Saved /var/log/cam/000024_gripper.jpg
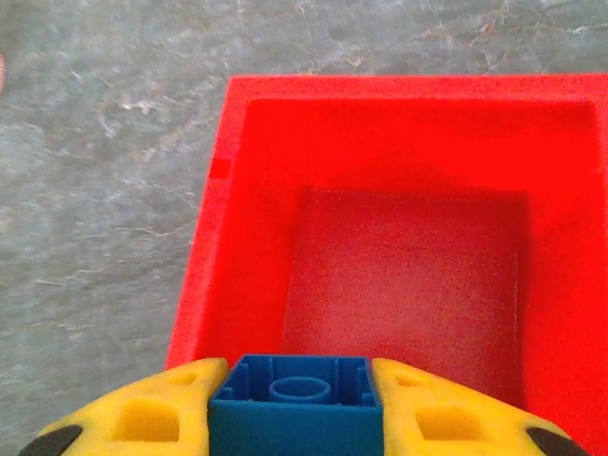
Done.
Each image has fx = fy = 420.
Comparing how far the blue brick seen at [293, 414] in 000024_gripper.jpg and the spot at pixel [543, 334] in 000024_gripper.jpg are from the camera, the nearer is the blue brick seen at [293, 414] in 000024_gripper.jpg.
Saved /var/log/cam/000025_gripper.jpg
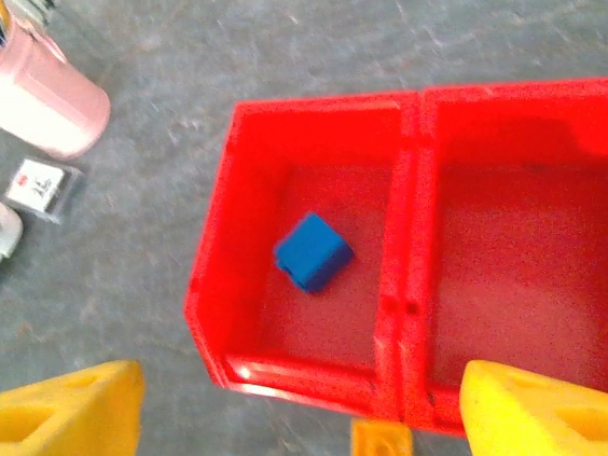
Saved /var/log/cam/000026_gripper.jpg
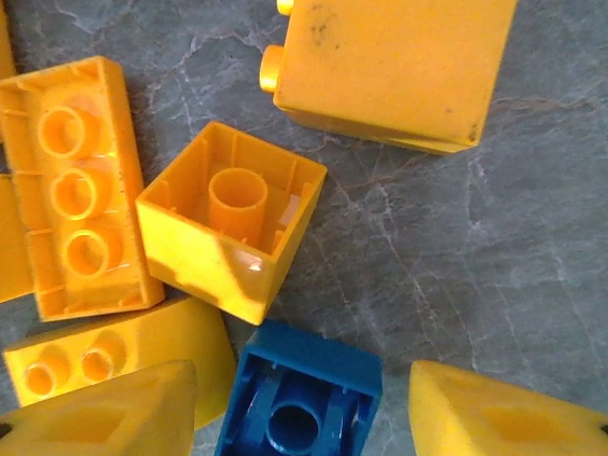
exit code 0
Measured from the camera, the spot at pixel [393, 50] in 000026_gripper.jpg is 0.074 m away.
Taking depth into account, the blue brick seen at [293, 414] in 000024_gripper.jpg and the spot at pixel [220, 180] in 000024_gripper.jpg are 0.078 m apart.
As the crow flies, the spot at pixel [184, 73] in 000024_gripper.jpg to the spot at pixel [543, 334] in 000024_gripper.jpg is 0.227 m.
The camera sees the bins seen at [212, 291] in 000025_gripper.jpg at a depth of 0.251 m.
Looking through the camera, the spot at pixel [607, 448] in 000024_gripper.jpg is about 0.098 m away.
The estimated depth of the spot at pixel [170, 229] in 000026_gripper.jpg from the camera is 0.087 m.
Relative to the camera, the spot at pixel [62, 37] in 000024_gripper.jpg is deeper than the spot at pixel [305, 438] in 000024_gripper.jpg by 0.210 m.
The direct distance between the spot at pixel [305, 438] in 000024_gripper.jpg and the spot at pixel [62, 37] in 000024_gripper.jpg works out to 0.316 m.
